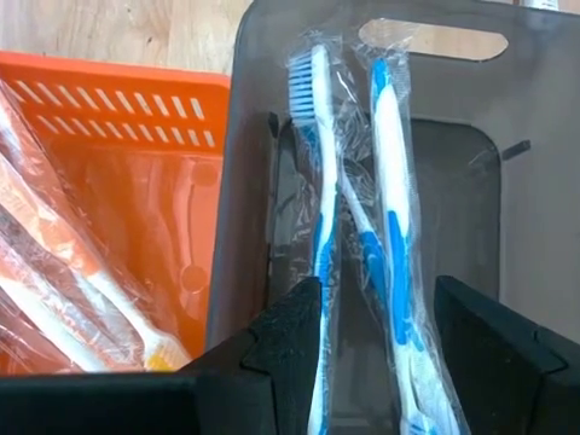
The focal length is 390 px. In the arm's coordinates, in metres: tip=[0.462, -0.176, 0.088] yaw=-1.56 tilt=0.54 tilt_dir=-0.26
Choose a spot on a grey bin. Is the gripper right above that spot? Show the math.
Grey bin: pixel (554, 181)
Where the gripper would land: (337, 288)
Offset right in the picture ≈ 0.095 m
Offset up in the picture ≈ 0.047 m
Picture right, in the arm's axes = (cos(yaw), sin(yaw)) = (cos(-1.56), sin(-1.56)) = (0.011, -1.000)
Picture up, in the arm's axes = (-sin(yaw), cos(yaw)) = (1.000, 0.011)
Move = offset right × picture right + offset up × picture up = 0.095 × (0.011, -1.000) + 0.047 × (1.000, 0.011) = (0.048, -0.094) m
Target = tip + move = (0.462, -0.176) + (0.048, -0.094) = (0.510, -0.270) m
Distance to move = √(0.048² + (-0.094)²) = 0.106 m
Lined up (within 0.02 m)? 0.106 ≥ 0.02, so no
